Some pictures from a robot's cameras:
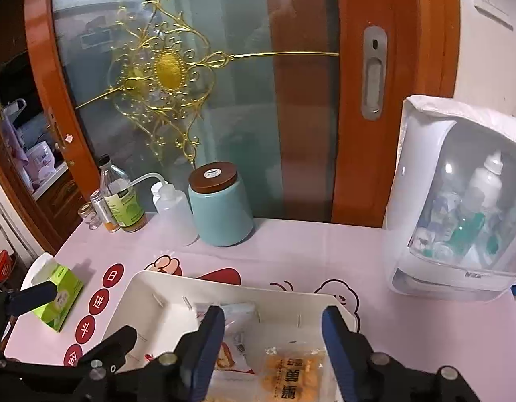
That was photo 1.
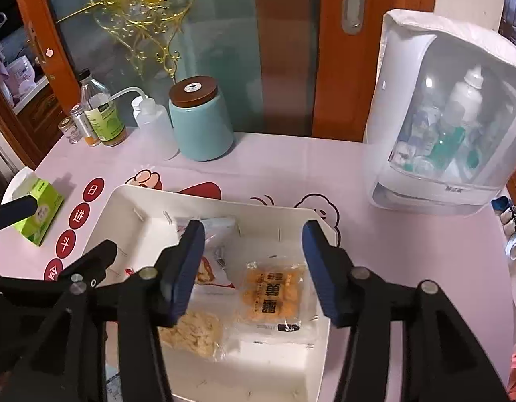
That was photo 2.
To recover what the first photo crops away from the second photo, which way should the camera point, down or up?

Down.

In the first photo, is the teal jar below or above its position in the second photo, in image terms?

Below.

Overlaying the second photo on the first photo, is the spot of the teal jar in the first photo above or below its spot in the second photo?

Below.

